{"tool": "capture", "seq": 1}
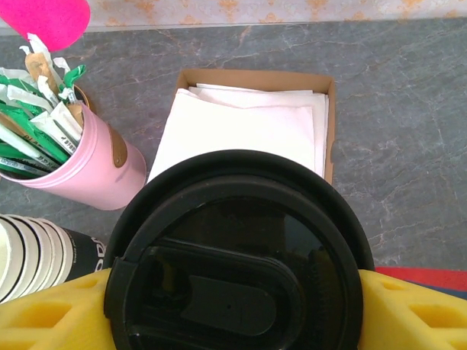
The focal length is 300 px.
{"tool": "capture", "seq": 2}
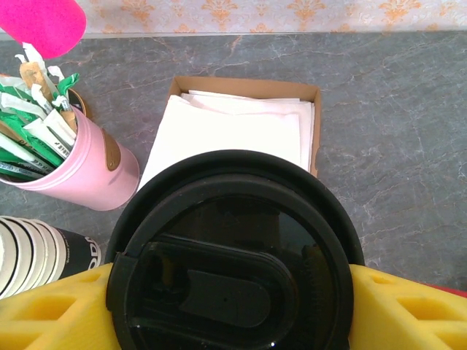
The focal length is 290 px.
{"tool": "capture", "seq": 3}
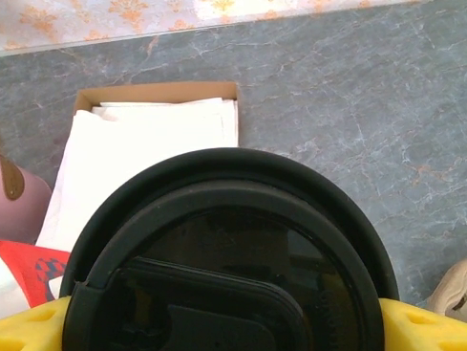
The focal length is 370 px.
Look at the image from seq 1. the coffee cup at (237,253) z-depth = 8.5cm
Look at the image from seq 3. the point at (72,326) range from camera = 7.6cm
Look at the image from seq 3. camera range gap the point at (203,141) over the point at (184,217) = 40.0cm
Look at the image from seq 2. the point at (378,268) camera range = 37.4cm
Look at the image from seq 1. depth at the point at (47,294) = 7.5cm
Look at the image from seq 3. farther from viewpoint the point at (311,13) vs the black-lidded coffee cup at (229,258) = the point at (311,13)
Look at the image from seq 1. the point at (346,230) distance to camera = 9.9cm
